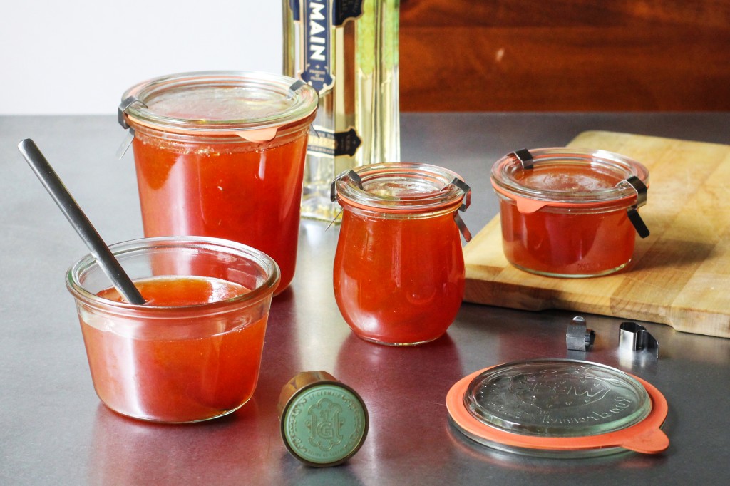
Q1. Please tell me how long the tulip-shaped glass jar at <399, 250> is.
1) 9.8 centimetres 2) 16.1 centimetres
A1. 1)

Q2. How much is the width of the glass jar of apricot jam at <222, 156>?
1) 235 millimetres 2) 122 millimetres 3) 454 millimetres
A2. 2)

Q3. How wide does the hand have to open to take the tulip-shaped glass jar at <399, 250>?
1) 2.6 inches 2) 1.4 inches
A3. 1)

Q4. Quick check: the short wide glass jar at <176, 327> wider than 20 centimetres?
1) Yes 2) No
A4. 2)

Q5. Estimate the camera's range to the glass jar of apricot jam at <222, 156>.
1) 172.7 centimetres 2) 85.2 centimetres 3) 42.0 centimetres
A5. 2)

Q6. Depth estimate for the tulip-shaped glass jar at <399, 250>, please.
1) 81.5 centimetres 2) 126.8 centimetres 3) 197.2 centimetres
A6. 1)

